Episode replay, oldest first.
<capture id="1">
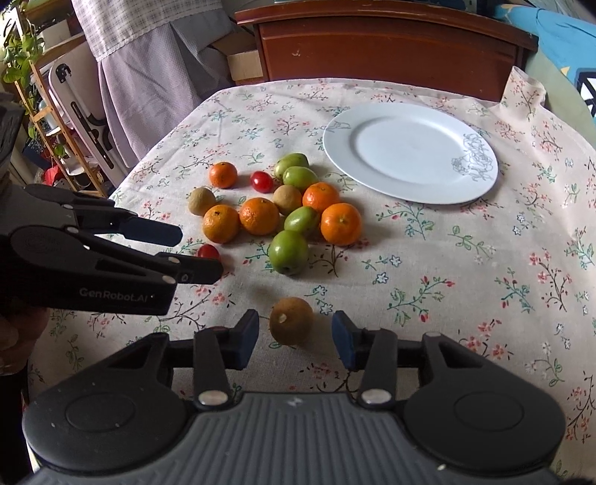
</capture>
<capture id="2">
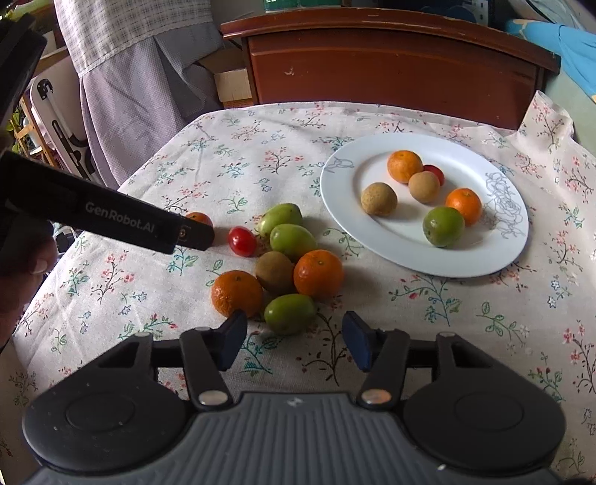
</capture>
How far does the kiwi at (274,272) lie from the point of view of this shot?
approx. 17.8 cm
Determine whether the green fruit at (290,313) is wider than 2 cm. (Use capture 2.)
yep
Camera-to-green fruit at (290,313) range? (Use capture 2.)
approx. 15.6 cm
